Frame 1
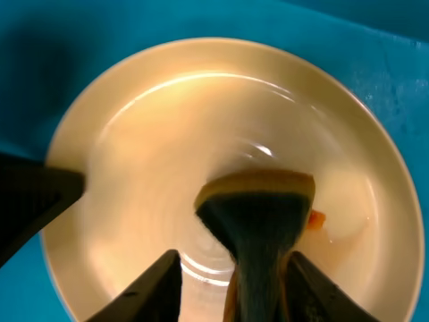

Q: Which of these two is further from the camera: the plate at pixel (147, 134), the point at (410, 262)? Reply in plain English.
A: The plate at pixel (147, 134) is deeper.
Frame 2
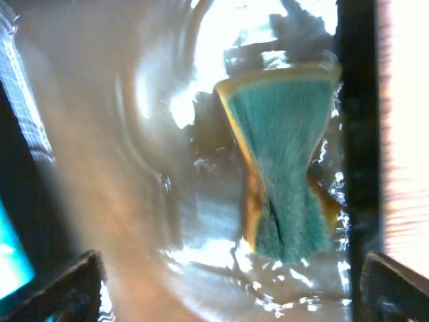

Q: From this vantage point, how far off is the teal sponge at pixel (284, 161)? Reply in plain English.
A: The teal sponge at pixel (284, 161) sits about 143 millimetres away.
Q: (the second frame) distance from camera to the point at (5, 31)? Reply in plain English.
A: It's about 172 millimetres away.
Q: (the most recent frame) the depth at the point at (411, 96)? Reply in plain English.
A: I'd estimate 154 millimetres.
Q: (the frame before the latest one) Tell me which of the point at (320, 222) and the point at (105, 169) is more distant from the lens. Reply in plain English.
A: The farther one is the point at (105, 169).
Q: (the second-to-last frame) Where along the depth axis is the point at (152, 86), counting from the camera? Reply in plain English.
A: Looks like 149 millimetres.
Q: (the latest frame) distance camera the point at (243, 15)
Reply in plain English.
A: It's 152 millimetres away.
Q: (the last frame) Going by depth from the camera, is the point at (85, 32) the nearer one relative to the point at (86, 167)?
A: yes
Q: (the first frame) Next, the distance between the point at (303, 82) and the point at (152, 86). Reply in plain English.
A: Estimated: 74 millimetres.
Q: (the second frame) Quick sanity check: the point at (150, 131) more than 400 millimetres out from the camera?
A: no
